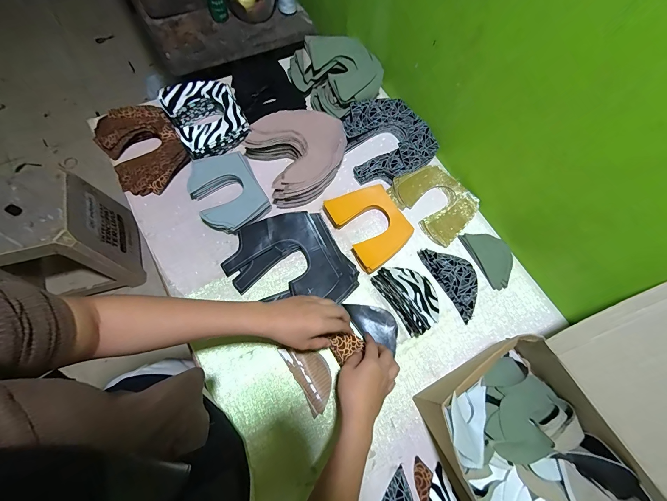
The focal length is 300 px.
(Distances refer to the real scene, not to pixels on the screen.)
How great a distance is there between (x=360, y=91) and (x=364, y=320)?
18.46 inches

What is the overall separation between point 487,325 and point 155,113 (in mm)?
755

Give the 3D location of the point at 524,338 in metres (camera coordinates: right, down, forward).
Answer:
(0.279, 0.128, 0.440)

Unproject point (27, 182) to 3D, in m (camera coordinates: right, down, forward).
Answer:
(-0.916, -0.204, 0.901)

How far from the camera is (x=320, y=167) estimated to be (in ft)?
1.87

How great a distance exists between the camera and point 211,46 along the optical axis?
722 mm

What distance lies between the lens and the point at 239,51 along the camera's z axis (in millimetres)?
730

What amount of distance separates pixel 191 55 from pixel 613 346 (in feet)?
3.19

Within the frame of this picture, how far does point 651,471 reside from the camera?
37.1 centimetres

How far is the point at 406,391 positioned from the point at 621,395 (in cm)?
27.7

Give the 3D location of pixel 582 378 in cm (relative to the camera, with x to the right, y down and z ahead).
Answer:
(33.9, 17.3, 40.9)

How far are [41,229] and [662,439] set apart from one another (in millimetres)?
1356

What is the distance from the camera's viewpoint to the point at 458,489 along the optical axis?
0.45 meters

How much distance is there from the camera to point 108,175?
1.41 m

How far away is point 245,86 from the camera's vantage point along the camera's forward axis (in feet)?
2.11

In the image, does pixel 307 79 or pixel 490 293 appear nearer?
pixel 490 293

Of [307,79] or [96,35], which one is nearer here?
[307,79]

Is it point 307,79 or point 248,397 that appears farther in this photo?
point 307,79

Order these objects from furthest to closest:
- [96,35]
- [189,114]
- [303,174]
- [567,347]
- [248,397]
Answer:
[96,35]
[189,114]
[303,174]
[248,397]
[567,347]

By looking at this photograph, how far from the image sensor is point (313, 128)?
23.26 inches

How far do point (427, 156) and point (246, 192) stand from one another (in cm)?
37.3

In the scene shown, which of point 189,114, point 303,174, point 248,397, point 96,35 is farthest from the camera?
point 96,35

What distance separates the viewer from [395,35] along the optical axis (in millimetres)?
615
